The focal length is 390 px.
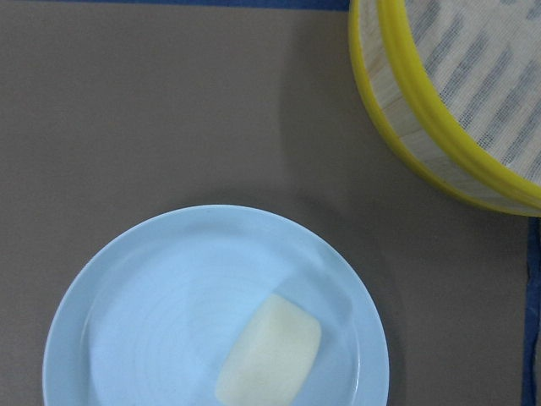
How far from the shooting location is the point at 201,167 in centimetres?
22.7

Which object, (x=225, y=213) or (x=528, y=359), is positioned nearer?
(x=225, y=213)

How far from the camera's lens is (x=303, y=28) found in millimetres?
227

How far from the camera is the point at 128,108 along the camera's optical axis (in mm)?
225

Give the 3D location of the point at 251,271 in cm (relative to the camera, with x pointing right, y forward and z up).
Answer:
(-1.1, 22.5, -3.8)

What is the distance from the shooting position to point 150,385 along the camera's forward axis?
0.732 ft

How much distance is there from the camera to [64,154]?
8.83 inches

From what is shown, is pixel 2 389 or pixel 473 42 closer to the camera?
pixel 473 42

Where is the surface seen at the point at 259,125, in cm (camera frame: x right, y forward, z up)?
(-0.7, 22.7, 4.6)

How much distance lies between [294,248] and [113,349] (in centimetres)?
11.8

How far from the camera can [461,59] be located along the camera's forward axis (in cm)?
20.4

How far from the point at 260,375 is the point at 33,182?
16.5 cm

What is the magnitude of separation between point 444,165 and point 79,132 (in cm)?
19.8

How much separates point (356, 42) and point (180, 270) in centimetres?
16.0

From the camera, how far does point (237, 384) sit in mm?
189

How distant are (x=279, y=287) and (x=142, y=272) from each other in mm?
78

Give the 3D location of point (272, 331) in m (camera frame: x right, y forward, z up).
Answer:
(0.001, 0.198, -0.063)

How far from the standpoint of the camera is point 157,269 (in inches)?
8.78

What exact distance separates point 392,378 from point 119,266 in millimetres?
170

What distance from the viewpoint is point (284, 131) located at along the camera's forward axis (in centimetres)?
22.8
